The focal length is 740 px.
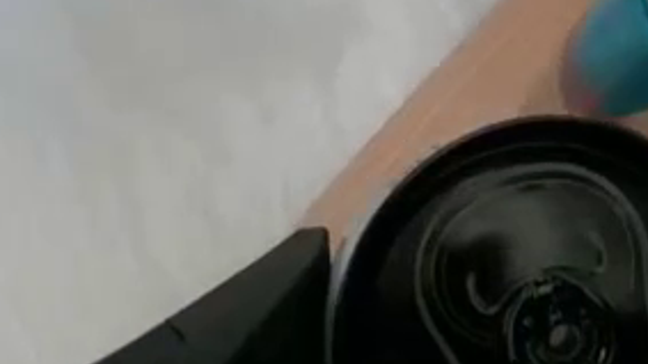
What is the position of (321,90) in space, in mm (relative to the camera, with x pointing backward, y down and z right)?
(-324, -39, 0)

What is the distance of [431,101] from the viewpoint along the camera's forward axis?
269 millimetres

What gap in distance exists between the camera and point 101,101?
33.0cm

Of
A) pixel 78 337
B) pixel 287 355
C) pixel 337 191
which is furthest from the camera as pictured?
pixel 78 337

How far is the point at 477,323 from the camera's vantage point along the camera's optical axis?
0.283 feet

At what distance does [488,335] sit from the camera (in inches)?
3.38

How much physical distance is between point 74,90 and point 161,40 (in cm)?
4.0

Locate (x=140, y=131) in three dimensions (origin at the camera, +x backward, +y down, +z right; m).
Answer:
(-0.326, -0.021, -0.073)

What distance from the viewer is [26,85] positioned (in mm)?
333

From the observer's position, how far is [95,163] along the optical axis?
0.325m

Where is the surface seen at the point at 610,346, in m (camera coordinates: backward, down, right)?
(-0.083, 0.019, 0.033)

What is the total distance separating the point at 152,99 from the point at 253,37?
4.9cm

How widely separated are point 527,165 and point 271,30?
0.843 feet

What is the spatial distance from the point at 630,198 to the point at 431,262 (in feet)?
0.082

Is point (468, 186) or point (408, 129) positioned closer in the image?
point (468, 186)

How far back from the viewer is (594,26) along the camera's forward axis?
6.87 inches

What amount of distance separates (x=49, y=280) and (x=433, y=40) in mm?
182

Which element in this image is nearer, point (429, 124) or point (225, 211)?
point (429, 124)

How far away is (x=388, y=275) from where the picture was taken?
88 millimetres

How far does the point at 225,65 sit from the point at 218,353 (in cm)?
26.7

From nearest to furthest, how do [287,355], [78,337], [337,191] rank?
[287,355] < [337,191] < [78,337]

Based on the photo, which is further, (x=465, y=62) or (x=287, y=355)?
(x=465, y=62)

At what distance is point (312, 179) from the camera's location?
0.317m
